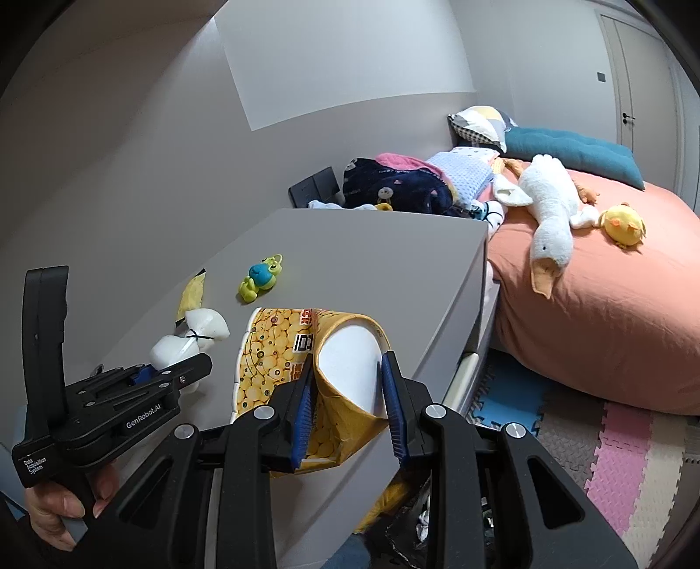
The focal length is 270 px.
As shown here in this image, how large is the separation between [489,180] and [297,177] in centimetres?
75.4

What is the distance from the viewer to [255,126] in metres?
0.516

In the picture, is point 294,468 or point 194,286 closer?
point 294,468

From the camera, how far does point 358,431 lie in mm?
94

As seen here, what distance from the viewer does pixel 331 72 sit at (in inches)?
24.68

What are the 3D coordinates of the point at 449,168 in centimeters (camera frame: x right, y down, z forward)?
(37.6, -48.0, 89.9)

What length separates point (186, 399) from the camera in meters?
0.245

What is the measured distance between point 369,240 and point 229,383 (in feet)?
0.916

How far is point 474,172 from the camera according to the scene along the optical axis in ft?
2.903

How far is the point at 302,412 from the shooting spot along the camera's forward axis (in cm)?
8.1

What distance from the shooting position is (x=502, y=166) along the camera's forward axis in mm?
1221

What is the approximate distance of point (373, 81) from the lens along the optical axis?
78.2cm

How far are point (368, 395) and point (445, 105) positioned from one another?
6.032ft

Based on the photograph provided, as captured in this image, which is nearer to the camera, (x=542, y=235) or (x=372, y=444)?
(x=372, y=444)

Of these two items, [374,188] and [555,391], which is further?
[555,391]

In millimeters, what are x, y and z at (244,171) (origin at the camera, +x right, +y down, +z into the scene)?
(-244, -281, 536)

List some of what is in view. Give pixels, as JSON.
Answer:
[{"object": "crushed yellow paper cup", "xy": [306, 350]}]

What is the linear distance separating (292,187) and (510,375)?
39.26 inches
